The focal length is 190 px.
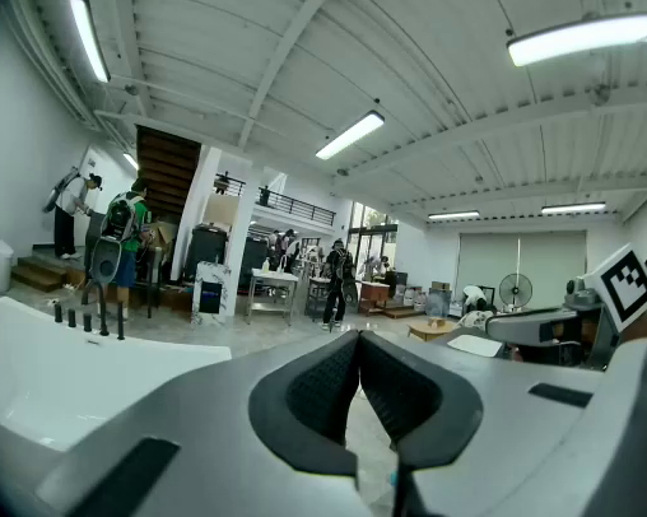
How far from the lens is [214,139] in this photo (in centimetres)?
263.2

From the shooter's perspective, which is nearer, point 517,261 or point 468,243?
point 517,261

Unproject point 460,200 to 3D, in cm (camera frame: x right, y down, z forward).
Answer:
(284.3, -118.9, 325.7)

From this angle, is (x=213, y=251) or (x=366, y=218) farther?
(x=366, y=218)

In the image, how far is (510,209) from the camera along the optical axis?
3.178m

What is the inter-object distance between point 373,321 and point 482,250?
12.264 ft

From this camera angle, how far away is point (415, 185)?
3.390m

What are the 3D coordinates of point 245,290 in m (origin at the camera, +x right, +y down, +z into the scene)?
(-1.424, 0.597, 3.451)

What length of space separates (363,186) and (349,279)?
84.57 inches

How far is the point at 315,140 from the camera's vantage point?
265.8 cm

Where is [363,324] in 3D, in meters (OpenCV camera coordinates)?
(0.773, 1.327, 3.709)

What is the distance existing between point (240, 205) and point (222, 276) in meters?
1.206

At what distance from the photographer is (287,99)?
6.169ft

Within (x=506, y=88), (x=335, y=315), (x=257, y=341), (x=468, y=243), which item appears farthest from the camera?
(x=468, y=243)

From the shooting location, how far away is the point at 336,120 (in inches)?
82.95

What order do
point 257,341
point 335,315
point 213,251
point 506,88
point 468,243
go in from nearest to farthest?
point 506,88
point 257,341
point 213,251
point 335,315
point 468,243

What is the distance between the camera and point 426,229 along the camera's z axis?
16.846 feet

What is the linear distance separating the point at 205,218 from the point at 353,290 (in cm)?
402.1

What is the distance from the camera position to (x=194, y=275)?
298.7 centimetres

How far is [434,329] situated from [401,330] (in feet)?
4.207

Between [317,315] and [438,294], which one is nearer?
[317,315]

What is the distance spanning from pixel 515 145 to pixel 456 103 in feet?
3.688

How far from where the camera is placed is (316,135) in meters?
2.531
